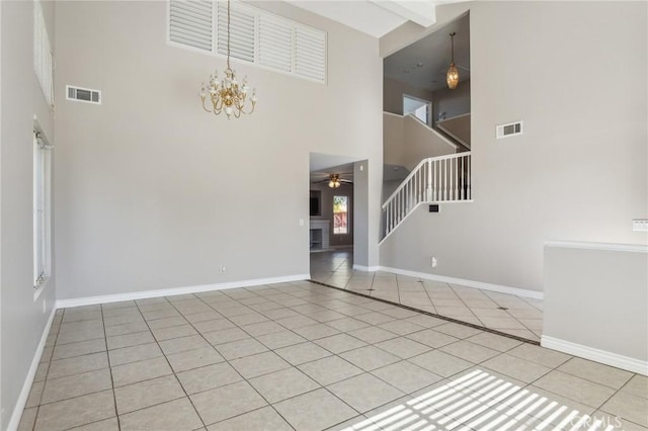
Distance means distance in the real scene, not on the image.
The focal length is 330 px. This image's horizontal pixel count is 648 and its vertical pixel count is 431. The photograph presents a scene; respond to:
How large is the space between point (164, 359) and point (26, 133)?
203cm

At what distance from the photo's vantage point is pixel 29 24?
8.54 feet

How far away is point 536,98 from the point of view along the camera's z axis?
4.86 m

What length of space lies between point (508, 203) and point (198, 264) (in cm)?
496

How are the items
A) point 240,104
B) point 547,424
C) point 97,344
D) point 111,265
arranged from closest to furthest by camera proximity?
point 547,424, point 97,344, point 111,265, point 240,104

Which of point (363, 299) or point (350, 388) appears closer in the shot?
point (350, 388)

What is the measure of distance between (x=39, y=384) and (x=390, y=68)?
960cm

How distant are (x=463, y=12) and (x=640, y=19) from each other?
258 cm

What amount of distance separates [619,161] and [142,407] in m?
5.52

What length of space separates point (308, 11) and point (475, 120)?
371 centimetres

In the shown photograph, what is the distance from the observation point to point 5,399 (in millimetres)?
1731

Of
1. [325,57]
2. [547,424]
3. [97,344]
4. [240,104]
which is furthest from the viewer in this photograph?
[325,57]

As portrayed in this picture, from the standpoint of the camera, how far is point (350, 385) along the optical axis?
2.37 metres

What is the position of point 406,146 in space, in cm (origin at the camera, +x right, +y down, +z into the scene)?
(212, -178, 855)

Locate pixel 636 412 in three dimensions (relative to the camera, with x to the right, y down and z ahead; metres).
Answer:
(1.93, 1.22, 2.06)

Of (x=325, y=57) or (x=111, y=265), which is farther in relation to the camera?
(x=325, y=57)

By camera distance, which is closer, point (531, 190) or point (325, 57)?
point (531, 190)

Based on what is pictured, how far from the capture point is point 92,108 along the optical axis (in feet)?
14.8

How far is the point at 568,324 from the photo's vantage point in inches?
117

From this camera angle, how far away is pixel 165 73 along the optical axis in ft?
16.4

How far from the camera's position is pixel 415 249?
6598 millimetres

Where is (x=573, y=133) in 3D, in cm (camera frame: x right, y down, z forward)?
(337, -112, 450)

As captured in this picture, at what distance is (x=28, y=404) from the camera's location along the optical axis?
2139 millimetres
